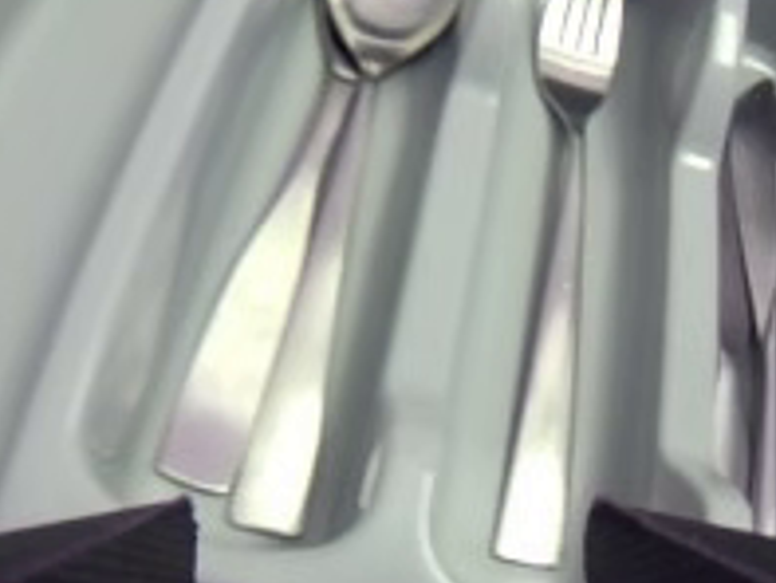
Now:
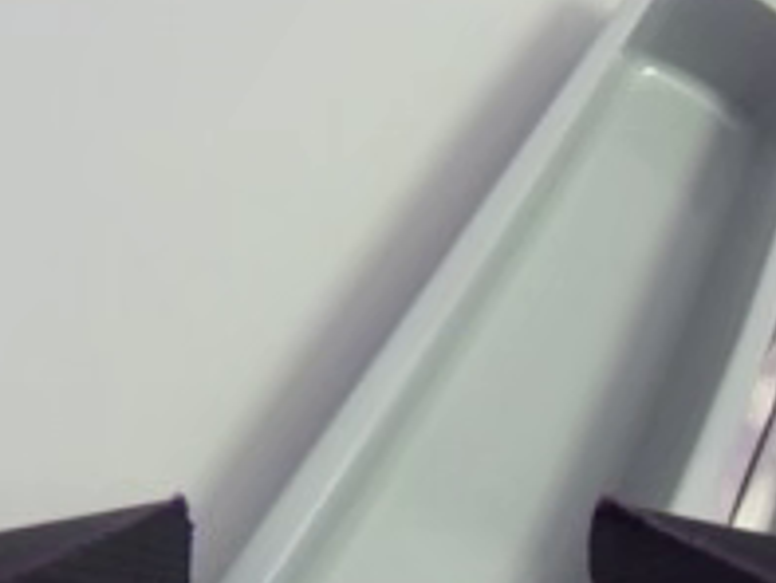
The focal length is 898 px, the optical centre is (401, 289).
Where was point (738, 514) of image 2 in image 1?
[265, 429]
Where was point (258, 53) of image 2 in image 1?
out of view
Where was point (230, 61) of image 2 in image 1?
out of view
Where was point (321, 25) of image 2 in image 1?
out of view
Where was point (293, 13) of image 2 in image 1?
out of view
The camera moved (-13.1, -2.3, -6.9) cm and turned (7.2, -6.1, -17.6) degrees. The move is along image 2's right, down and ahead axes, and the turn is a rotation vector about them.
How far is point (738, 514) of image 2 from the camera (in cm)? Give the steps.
Same point in image 1: (265, 429)
Lens distortion: too large to triangulate
Estimated depth ≈ 26.9 cm
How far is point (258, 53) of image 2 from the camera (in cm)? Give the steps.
Same point in image 1: out of view, so can't triangulate
Estimated depth ≈ 32.8 cm
